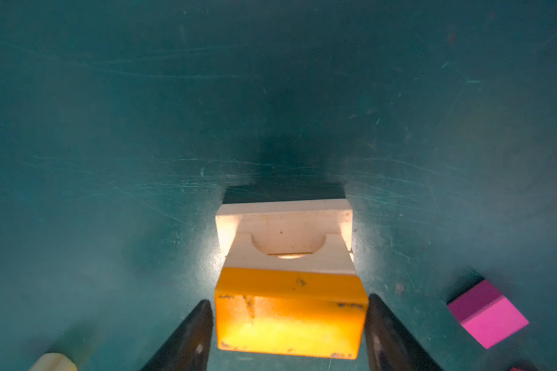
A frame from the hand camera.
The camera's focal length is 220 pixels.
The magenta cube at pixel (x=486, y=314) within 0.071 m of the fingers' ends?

no

